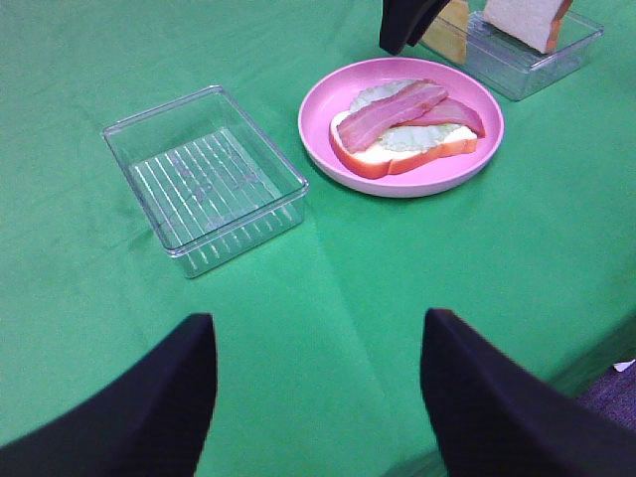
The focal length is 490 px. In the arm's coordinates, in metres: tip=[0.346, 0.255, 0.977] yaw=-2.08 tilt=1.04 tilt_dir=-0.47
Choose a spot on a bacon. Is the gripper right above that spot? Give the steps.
Bacon: pixel (361, 128)
Spot straight below the gripper: below the image
Error right in the image ≈ 0.038 m
Error up in the image ≈ 0.335 m
Image right, in the arm's axes = (cos(yaw), sin(yaw)) = (cos(-2.08), sin(-2.08)) = (-0.487, -0.873)
Image up, in the arm's axes = (-sin(yaw), cos(yaw)) = (0.873, -0.487)
Move = error right · image right + error up · image up = 0.038 · (-0.487, -0.873) + 0.335 · (0.873, -0.487) = (0.274, -0.196) m
Goal = tip + move = (0.346, 0.255) + (0.274, -0.196) = (0.620, 0.059) m
Distance to move = √(0.274² + (-0.196)²) = 0.337 m
Lined up (within 0.02 m)? 0.337 ≥ 0.02, so no
